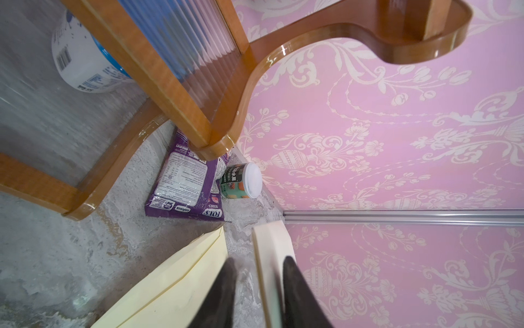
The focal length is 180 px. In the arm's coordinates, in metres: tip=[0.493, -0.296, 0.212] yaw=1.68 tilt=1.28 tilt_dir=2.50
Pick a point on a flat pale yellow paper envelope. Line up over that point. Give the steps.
Flat pale yellow paper envelope: pixel (170, 295)
Where the gripper would land: (69, 247)
Offset right in the picture ≈ 0.119 m
Offset up in the picture ≈ -0.069 m
Picture right, in the arm's axes = (cos(yaw), sin(yaw)) = (cos(1.68), sin(1.68)) = (-0.109, 0.994)
Picture up, in the arm's axes = (-sin(yaw), cos(yaw)) = (-0.994, -0.109)
Move = offset right × picture right + offset up × picture up = 0.119 × (-0.109, 0.994) + (-0.069) × (-0.994, -0.109) = (0.056, 0.126) m
Goal = tip + move = (0.493, -0.296) + (0.056, 0.126) = (0.549, -0.170) m
Distance to move = √(0.056² + 0.126²) = 0.138 m
Lined up to begin with (within 0.02 m)? 0.138 ≥ 0.02, so no
